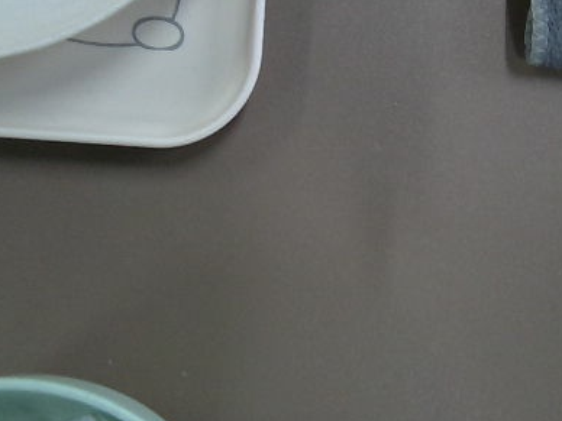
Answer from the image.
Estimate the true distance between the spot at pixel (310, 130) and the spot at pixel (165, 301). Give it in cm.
Around 8.1 centimetres, point to point.

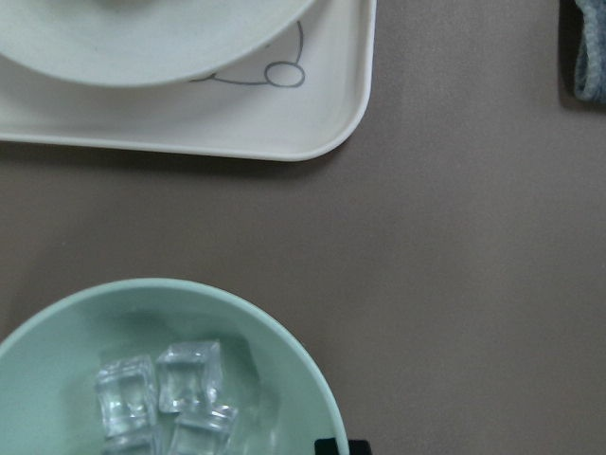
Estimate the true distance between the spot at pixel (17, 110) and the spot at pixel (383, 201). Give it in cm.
Around 17.1 centimetres, point to point.

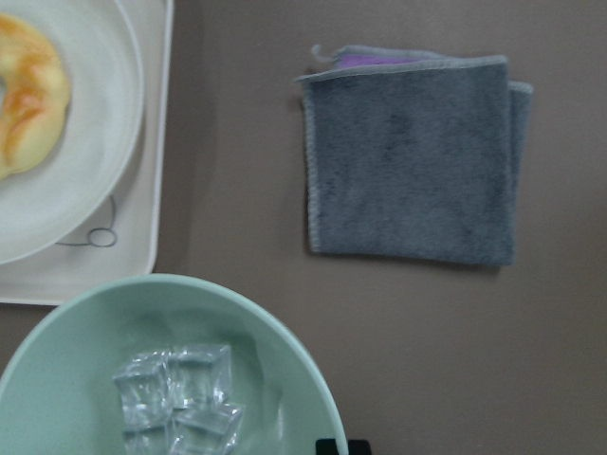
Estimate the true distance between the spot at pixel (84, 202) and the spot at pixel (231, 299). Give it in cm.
Around 14.0 centimetres, point to point.

